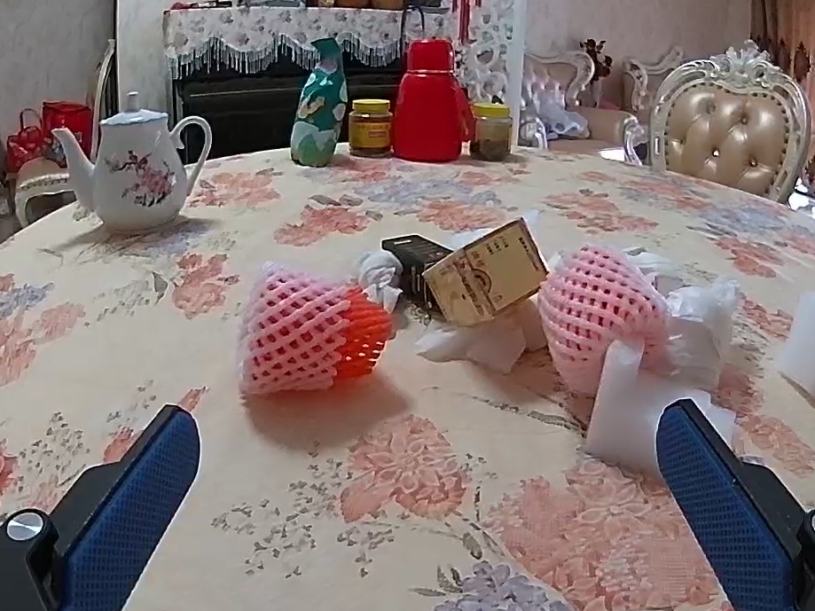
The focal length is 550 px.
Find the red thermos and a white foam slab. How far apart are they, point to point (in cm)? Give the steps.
Red thermos: at (429, 102), depth: about 100.5 cm
White foam slab: at (626, 398), depth: about 27.3 cm
Offset across the image: about 38.3 cm
Depth offset = 100.5 - 27.3 = 73.2 cm
Straight-line distance = sqrt(offset across the image^2 + depth offset^2) = sqrt(38.3^2 + 73.2^2) = 82.6 cm
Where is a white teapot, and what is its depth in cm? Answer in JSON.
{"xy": [133, 171], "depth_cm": 55.8}
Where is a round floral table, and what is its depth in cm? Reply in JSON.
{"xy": [426, 560], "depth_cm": 21.7}
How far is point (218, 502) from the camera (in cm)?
23.8
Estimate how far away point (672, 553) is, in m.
0.215
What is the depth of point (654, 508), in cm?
24.6
